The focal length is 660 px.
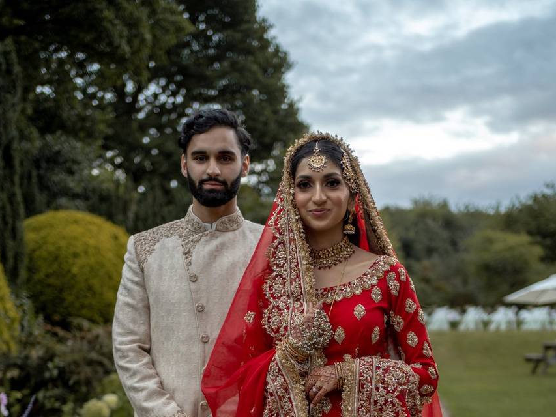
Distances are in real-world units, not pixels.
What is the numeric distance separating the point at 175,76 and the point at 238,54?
7.33ft

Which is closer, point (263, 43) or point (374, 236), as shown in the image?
point (374, 236)

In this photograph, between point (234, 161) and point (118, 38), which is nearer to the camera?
point (234, 161)

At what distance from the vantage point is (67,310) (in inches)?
375

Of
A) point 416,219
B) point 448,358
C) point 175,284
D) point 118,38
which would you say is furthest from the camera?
point 416,219

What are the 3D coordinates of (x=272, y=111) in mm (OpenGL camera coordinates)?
(-176, 3303, -22303)

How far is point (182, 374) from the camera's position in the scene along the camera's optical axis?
2890 millimetres

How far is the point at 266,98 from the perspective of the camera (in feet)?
73.3

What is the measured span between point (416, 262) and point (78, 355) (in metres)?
43.1

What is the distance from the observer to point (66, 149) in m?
15.8

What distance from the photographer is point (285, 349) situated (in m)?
2.50

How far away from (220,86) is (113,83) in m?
6.79

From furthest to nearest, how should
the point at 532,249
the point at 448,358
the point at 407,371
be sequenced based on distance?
the point at 532,249 → the point at 448,358 → the point at 407,371

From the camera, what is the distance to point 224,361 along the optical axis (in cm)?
266

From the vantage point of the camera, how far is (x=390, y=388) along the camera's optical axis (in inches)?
97.4

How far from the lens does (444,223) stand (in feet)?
178

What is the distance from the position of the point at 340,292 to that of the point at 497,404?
33.9 feet

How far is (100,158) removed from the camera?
20499 millimetres

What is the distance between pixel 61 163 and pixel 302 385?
14.5 meters

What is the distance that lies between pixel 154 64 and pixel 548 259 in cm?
2923

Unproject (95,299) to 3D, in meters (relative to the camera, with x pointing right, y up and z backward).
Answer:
(-2.64, -1.32, -9.58)

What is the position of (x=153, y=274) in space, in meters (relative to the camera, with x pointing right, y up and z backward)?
(-0.58, -0.31, -3.05)

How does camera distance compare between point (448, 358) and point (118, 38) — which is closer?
point (118, 38)
